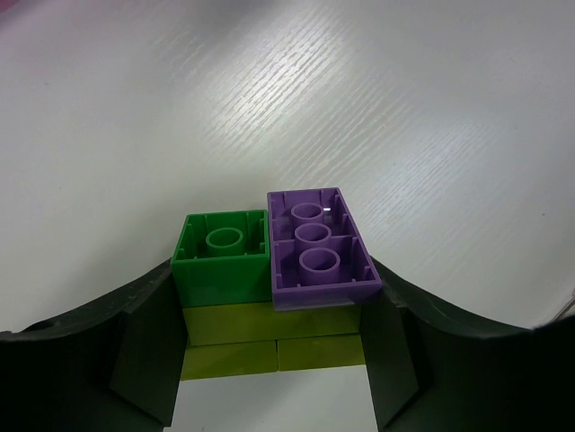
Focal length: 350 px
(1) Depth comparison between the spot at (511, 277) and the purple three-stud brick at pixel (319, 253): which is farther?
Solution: spot at (511, 277)
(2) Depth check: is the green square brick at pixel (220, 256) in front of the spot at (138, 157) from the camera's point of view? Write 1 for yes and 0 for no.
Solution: 1
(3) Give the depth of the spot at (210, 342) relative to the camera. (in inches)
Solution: 5.1
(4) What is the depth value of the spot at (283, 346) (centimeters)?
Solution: 13.0
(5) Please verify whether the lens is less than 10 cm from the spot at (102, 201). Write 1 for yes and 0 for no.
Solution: 0
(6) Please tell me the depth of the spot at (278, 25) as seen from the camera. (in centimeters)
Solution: 18.2
